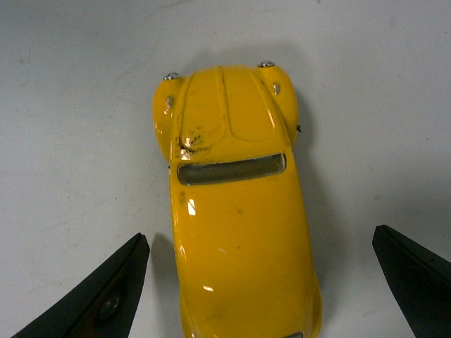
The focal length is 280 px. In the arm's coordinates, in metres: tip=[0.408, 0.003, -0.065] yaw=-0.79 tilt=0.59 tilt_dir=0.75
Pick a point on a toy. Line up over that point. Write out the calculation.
Toy: pixel (236, 212)
Spot straight below the gripper: (247, 235)
Offset right in the picture ≈ -0.005 m
Offset up in the picture ≈ 0.009 m
Picture right, in the arm's axes = (cos(yaw), sin(yaw)) = (cos(-0.79), sin(-0.79)) = (0.704, -0.710)
Picture up, in the arm's axes = (-sin(yaw), cos(yaw)) = (0.710, 0.704)
Move = offset right * picture right + offset up * picture up = -0.005 * (0.704, -0.710) + 0.009 * (0.710, 0.704) = (0.003, 0.010) m
Goal = tip + move = (0.408, 0.003) + (0.003, 0.010) = (0.411, 0.013) m
Distance to move = sqrt(0.003^2 + 0.010^2) = 0.010 m
Already lined up (within 0.02 m)? 0.010 < 0.02, so yes
